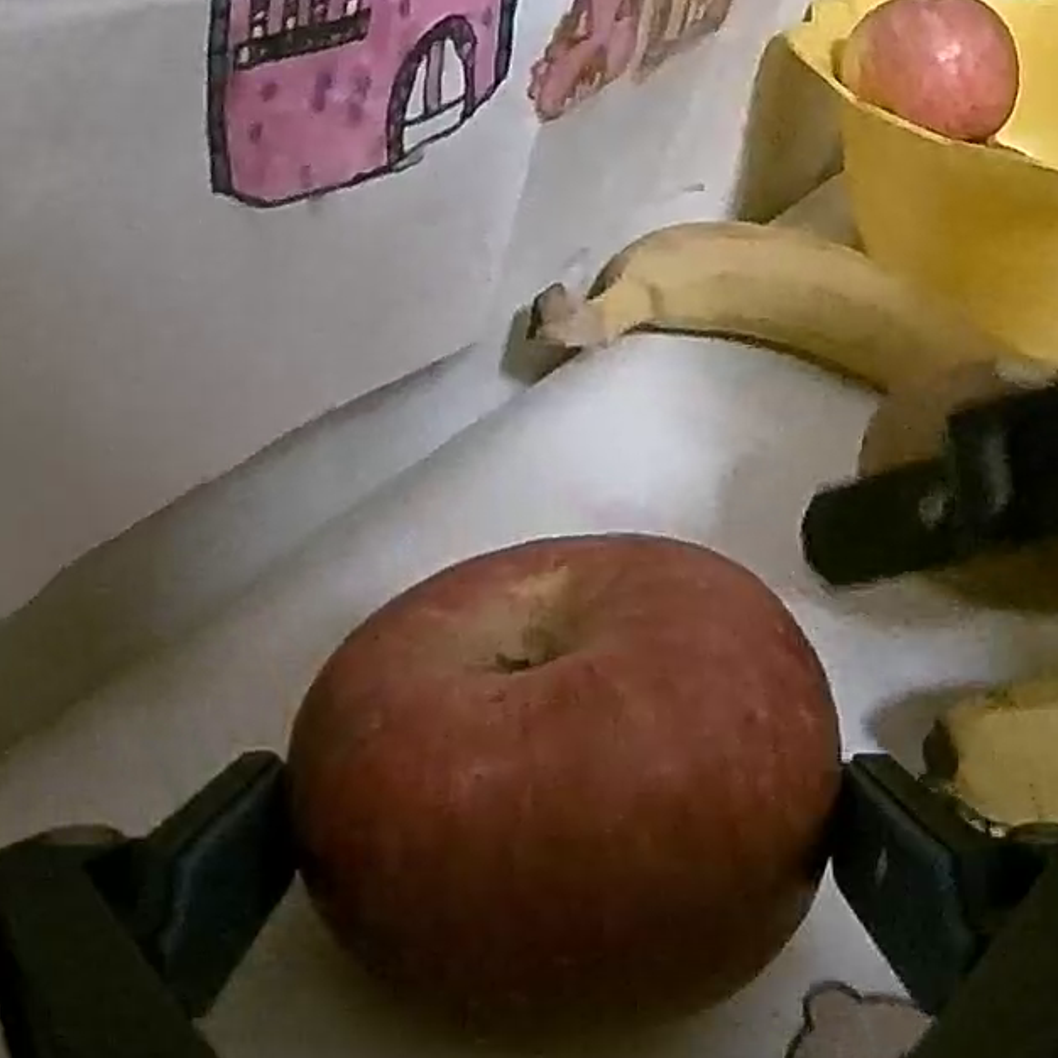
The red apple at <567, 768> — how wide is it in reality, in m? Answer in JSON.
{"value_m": 0.063}
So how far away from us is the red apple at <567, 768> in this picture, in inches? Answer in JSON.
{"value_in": 5.0}
